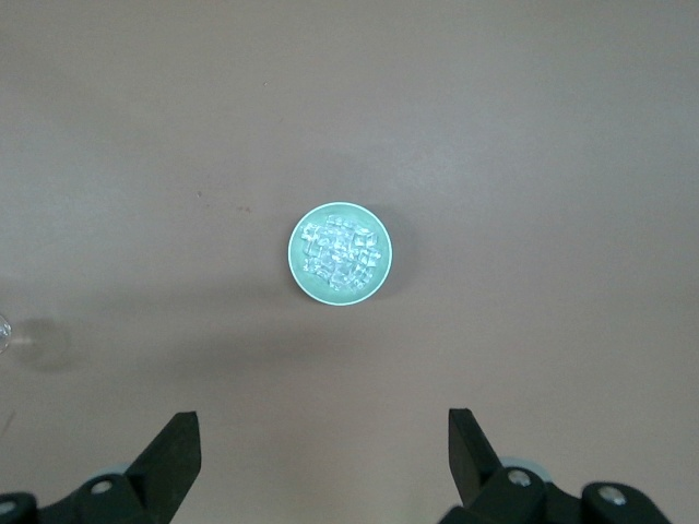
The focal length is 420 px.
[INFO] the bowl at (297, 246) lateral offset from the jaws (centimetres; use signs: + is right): -5.8
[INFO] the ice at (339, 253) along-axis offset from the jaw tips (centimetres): 41.6
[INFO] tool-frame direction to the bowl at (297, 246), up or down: up
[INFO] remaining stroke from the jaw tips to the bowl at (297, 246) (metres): 0.410
